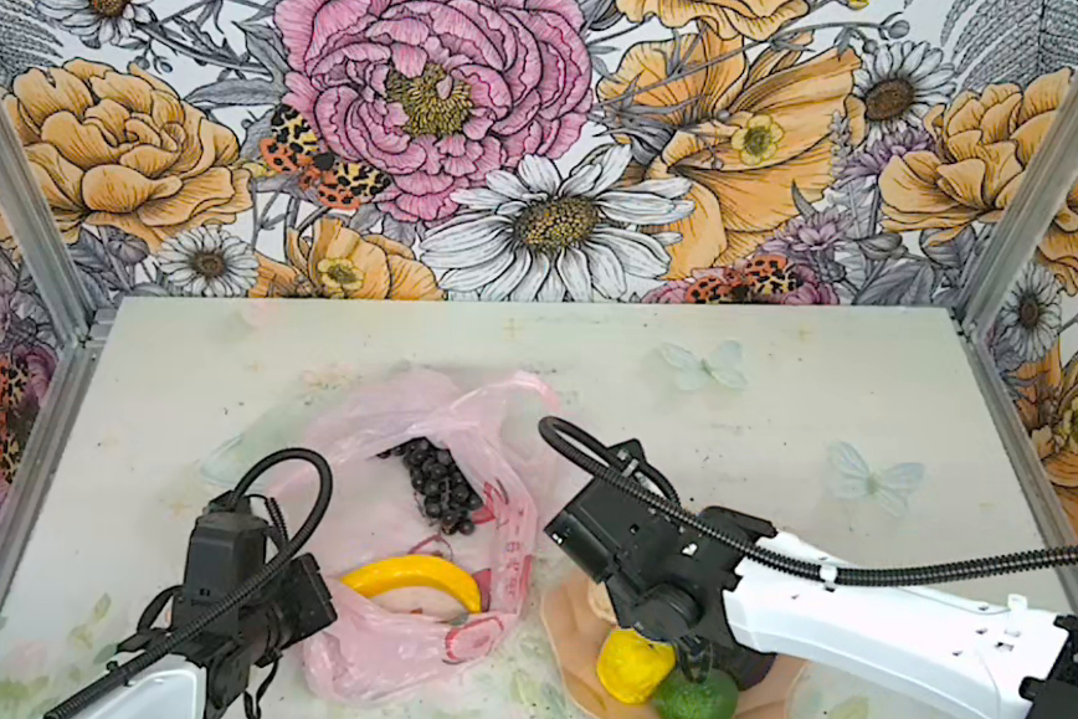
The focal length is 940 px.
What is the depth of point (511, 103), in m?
1.05
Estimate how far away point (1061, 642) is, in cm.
47.6
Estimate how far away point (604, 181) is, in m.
1.12
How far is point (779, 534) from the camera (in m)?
0.60
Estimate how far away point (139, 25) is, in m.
0.97
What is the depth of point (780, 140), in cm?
108.6
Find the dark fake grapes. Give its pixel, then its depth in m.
(448, 497), 1.020 m
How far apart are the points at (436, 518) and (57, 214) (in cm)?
60.7
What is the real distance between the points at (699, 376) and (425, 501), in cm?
39.8
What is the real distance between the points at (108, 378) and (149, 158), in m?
0.28
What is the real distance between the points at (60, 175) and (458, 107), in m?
0.48
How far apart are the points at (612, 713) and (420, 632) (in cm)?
19.4
